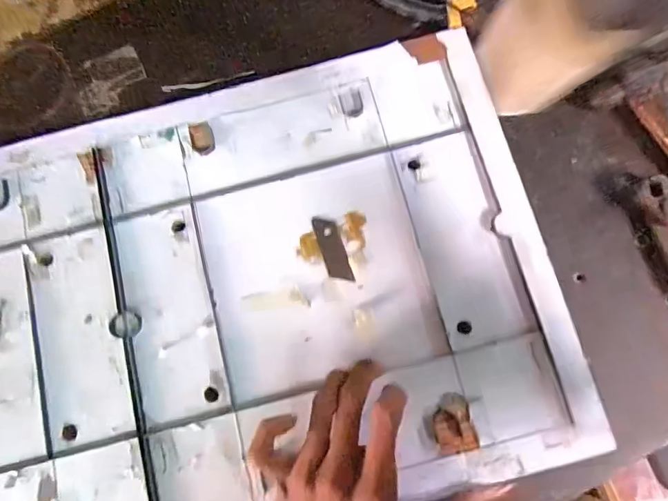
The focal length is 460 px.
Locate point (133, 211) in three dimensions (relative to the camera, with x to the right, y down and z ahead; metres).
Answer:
(-0.156, -0.030, 0.359)

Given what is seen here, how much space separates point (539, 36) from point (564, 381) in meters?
0.229

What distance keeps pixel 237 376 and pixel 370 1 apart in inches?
12.87

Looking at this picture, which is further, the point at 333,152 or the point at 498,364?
the point at 333,152

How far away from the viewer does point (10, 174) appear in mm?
368

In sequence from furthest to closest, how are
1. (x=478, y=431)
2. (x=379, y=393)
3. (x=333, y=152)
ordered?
(x=333, y=152)
(x=478, y=431)
(x=379, y=393)

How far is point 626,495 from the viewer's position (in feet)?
1.678

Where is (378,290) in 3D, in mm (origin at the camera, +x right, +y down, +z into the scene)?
(33, 30, 339)

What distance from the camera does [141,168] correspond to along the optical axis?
36.5 cm

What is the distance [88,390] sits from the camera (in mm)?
332

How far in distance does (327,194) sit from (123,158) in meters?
0.166

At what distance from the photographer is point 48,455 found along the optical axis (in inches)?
12.76

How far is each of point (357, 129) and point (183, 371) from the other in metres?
0.226

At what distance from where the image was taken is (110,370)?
33.5 cm

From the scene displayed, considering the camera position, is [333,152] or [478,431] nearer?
[478,431]

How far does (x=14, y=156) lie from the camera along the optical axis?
1.225 ft

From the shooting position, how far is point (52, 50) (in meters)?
0.401

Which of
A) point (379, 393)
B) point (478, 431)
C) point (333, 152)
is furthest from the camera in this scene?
point (333, 152)

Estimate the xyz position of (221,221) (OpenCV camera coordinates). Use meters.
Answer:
(-0.085, -0.022, 0.352)

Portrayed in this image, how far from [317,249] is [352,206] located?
0.043 metres

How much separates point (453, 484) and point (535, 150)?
10.51 inches

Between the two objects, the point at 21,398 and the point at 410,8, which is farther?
the point at 410,8

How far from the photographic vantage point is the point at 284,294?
1.119 ft
